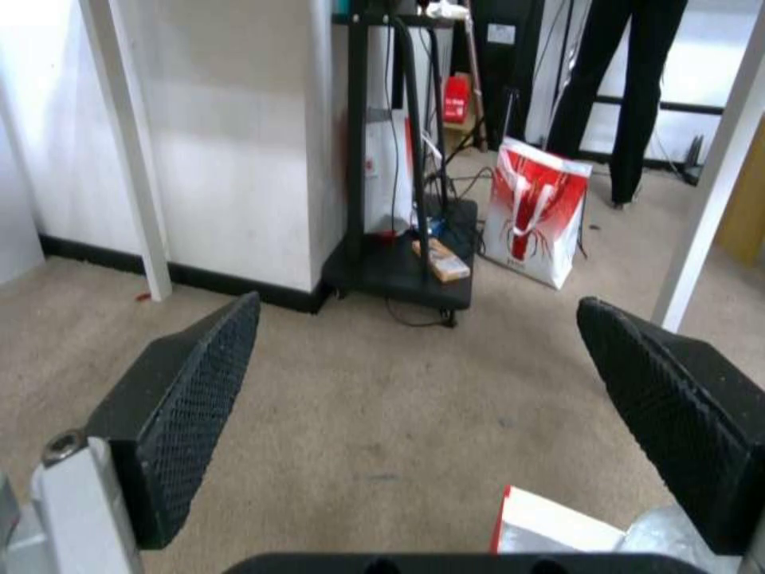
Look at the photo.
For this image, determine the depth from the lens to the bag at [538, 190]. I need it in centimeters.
119.6 cm
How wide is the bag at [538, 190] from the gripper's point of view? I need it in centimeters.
28.5 cm
